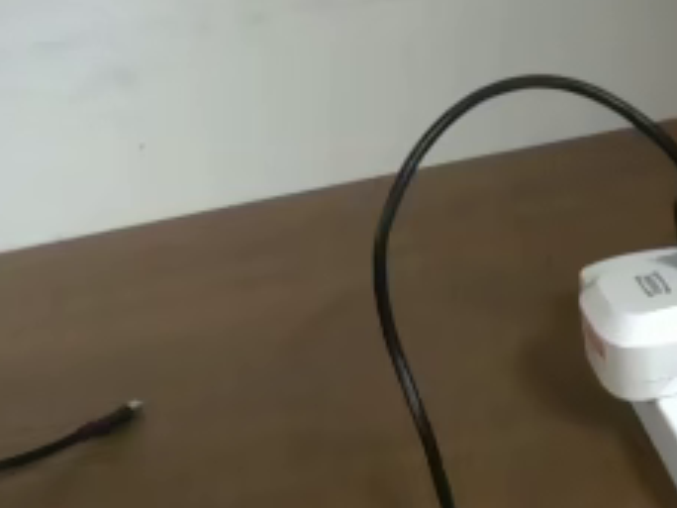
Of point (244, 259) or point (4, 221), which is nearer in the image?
point (244, 259)

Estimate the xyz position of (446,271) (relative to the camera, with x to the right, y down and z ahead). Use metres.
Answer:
(0.057, 0.010, 0.503)

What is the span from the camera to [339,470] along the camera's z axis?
1.244 ft

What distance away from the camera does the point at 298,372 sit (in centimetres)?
44.6

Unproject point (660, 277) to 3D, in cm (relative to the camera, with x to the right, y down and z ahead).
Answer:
(11.7, 0.9, 35.1)

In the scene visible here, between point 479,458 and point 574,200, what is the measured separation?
0.739 ft

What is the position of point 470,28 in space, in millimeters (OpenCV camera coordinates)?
(80, -136, 589)

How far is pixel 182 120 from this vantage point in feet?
1.97

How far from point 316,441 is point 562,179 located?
26.0cm

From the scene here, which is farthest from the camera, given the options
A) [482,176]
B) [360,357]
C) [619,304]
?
[482,176]

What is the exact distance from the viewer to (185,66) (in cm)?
58.6

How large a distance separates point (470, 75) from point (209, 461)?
1.031ft

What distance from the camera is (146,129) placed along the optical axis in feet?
1.98

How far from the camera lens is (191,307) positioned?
52.0cm

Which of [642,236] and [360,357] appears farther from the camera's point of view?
[642,236]

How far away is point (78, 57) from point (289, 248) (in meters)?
0.17

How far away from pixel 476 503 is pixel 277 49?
33.1cm

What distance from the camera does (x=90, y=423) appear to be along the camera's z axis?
433 mm

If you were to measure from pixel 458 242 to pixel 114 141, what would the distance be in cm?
22.7

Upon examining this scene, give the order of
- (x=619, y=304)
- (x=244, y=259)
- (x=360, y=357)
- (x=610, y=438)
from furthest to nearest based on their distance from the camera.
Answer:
(x=244, y=259)
(x=360, y=357)
(x=610, y=438)
(x=619, y=304)

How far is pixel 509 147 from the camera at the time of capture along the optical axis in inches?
24.80

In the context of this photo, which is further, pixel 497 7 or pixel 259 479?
pixel 497 7

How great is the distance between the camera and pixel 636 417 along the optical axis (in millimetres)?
374
